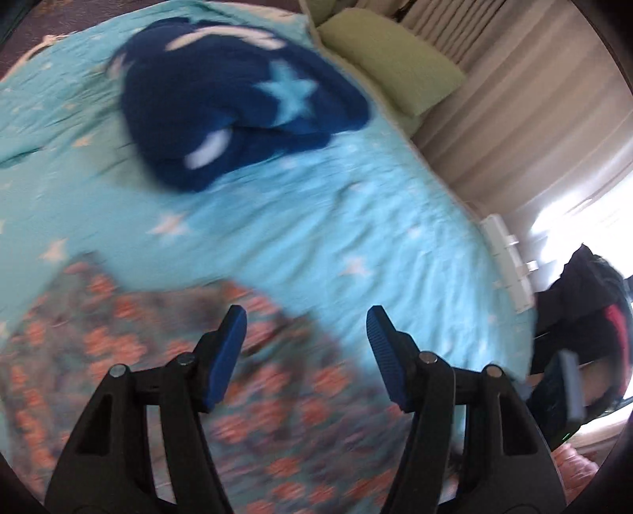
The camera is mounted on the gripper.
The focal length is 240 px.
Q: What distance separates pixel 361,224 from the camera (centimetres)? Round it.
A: 26 cm
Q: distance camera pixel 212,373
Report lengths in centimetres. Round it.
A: 7 cm
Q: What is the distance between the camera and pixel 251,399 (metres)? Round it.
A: 0.13 m
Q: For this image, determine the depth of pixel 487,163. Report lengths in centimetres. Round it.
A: 77 cm
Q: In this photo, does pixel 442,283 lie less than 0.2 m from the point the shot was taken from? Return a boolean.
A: False
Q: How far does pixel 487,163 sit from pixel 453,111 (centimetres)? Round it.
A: 26 cm
